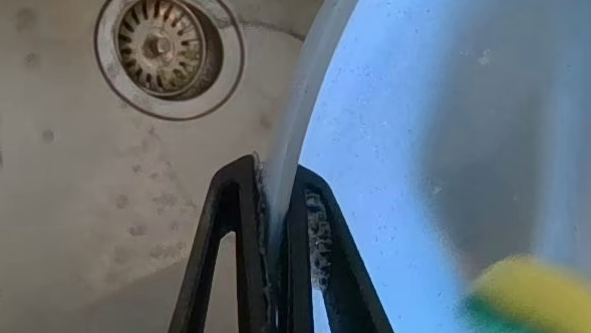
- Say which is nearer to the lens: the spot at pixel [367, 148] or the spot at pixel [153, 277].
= spot at pixel [367, 148]
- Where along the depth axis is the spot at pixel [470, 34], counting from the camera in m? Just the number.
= 0.169
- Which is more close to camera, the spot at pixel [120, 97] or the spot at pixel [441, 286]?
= spot at pixel [441, 286]
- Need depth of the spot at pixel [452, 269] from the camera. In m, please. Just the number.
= 0.180
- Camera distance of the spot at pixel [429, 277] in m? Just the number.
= 0.175
